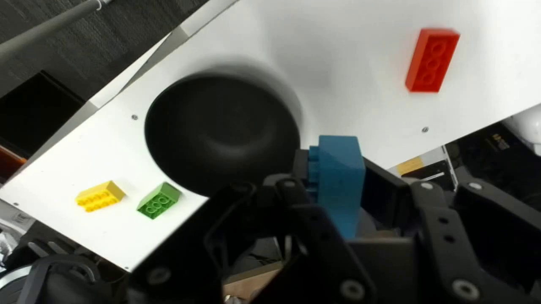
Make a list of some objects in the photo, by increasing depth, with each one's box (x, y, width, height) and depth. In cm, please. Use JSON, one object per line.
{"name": "red toy brick", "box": [406, 28, 54, 64], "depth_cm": 31.4}
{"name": "black bowl", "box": [145, 75, 155, 121], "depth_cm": 40.3}
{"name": "green toy brick", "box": [137, 182, 44, 37], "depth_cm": 45.7}
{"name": "yellow toy brick", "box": [75, 181, 50, 31], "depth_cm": 46.4}

